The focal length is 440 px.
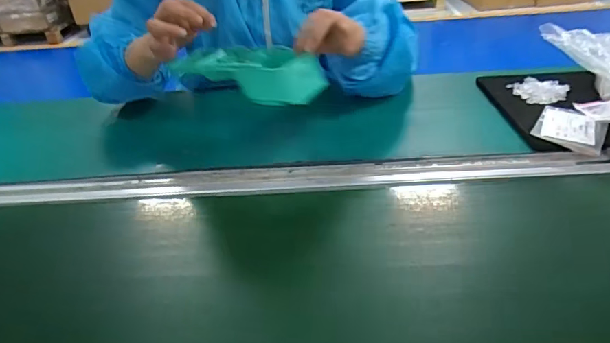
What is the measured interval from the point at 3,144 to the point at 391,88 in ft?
3.834

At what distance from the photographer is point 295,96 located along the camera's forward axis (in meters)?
0.501

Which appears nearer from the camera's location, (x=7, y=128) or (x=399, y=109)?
(x=399, y=109)

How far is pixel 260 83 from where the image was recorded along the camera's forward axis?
19.95 inches

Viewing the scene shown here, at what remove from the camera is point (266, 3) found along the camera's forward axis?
2.459 feet

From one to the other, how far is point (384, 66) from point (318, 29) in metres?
0.183

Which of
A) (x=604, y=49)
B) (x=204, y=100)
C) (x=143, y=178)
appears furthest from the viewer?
(x=204, y=100)

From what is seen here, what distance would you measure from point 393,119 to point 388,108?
2.1cm

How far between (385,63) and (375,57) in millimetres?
35

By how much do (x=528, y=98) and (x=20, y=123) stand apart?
1351mm

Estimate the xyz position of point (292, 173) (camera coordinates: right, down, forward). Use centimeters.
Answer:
(-1.6, 0.3, 56.0)

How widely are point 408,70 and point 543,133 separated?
8.86 inches

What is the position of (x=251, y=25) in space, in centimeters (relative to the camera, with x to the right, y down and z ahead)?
(-9.0, -24.9, 75.4)

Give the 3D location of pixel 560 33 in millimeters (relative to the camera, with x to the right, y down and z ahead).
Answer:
(386, -209, 672)

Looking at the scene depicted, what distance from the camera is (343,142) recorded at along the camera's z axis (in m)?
0.738

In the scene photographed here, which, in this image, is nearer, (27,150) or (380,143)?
(380,143)

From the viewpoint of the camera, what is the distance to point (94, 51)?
2.177 feet

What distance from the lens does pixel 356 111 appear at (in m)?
0.738

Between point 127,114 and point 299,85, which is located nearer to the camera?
point 299,85

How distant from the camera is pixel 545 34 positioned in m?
0.693

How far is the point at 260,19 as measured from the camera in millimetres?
761

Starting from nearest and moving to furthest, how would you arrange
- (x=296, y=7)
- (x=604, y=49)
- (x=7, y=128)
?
(x=604, y=49) → (x=296, y=7) → (x=7, y=128)

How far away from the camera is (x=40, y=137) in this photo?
141.8 cm
